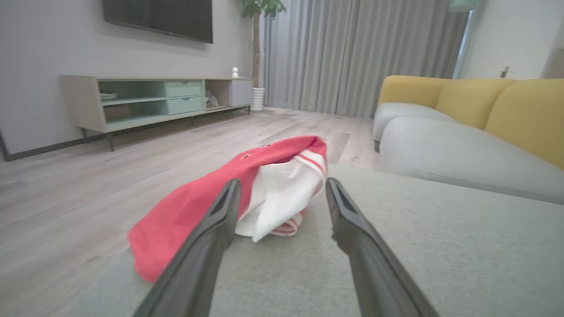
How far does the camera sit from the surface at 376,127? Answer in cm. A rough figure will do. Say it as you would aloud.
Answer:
One hundred eighty-seven centimetres
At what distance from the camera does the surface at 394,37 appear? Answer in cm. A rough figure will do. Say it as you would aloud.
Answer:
Three hundred five centimetres
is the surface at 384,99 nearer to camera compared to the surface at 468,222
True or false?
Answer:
False
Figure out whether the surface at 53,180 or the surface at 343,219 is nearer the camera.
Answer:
The surface at 343,219
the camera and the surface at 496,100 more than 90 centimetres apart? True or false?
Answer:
True
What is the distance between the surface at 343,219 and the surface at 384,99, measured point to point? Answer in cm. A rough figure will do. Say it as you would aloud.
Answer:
Three hundred four centimetres
